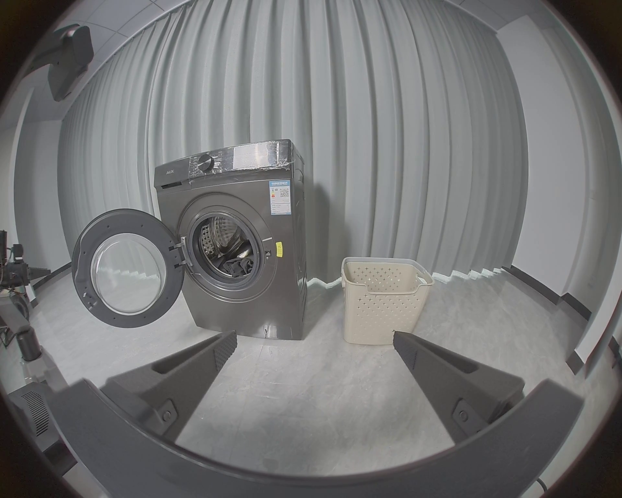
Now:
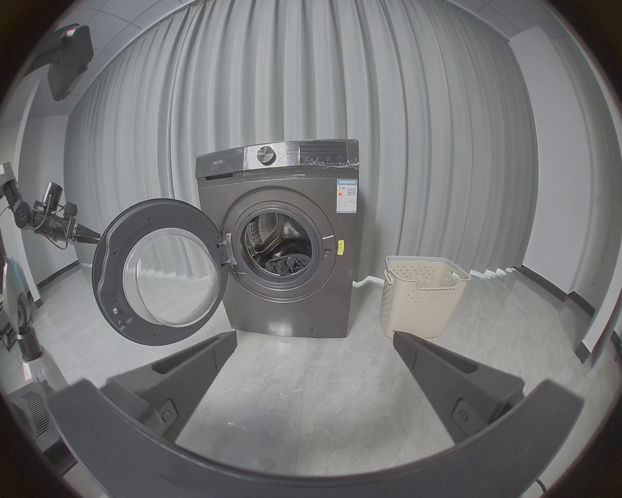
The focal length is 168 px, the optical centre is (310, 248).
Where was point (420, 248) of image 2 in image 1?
[394, 249]
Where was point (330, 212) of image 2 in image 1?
[266, 214]
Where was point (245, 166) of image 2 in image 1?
[189, 175]
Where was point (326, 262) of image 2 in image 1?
[268, 264]
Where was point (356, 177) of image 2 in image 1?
[288, 177]
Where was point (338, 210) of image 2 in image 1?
[273, 212]
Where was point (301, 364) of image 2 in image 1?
[252, 363]
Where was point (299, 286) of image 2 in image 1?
[247, 287]
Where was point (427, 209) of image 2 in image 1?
[399, 207]
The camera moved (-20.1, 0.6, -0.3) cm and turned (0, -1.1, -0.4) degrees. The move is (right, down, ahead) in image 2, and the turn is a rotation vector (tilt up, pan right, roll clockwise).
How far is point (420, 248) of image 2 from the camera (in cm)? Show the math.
In image 1: (394, 249)
Lens distortion: too large to triangulate
Depth ≈ 111.8 cm
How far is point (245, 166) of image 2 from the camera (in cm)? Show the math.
In image 1: (189, 175)
Lens distortion: too large to triangulate
Depth ≈ 50.2 cm
